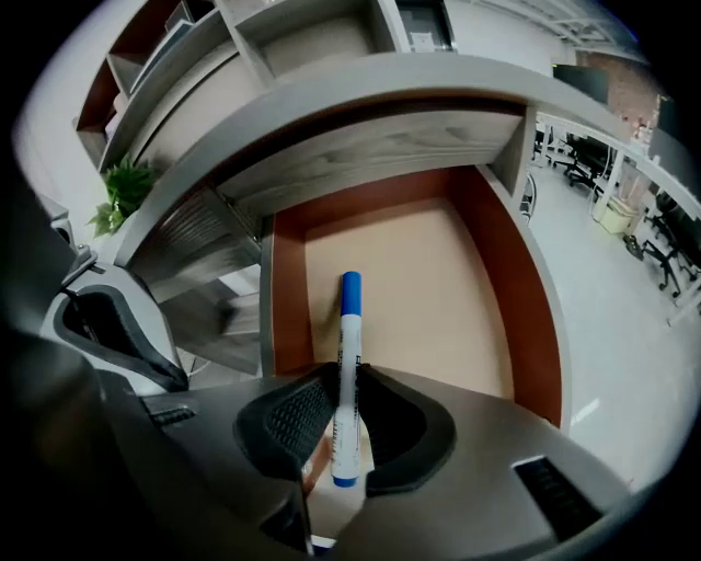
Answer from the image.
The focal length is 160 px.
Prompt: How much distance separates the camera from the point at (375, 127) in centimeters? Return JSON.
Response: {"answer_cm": 6.8}

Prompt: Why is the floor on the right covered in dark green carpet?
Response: It isn't; the floor on the right is pale, smooth and slightly shiny.

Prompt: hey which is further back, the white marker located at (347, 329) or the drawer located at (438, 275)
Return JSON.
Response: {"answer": "drawer"}

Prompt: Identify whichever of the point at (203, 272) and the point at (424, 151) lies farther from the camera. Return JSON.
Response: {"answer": "point at (203, 272)"}

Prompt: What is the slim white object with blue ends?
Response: It is a marker pen.

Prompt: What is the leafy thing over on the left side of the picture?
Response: A green plant

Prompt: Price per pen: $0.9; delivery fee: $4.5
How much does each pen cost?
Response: $0.9

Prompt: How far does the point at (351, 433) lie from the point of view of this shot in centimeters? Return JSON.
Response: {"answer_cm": 9.0}

